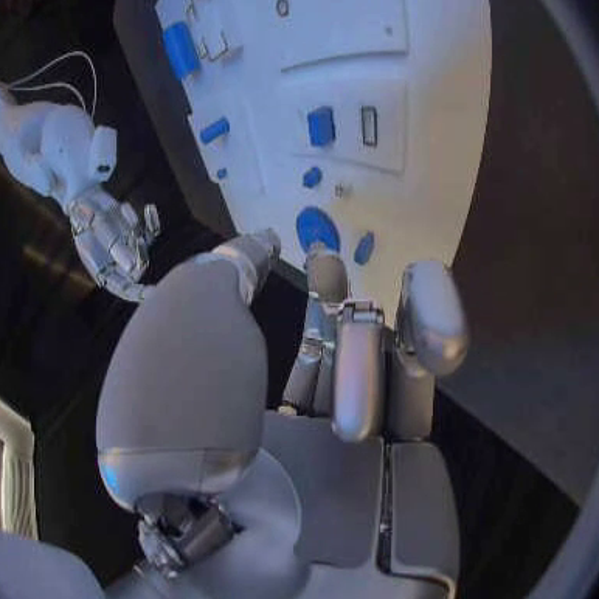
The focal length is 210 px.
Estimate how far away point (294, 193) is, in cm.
24.0
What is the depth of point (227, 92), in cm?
20.9
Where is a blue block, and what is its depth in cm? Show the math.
Position in the image: (322, 128)
Edge pixels: (319, 107), (323, 144)
Apparent size = sqrt((323 - 319)^2 + (144 - 107)^2) = 37 px
Real size ≈ 2.4 cm
Distance = focal length * real size / apparent size = 210 * 2.4 / 37 = 13.6 cm
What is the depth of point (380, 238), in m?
0.18
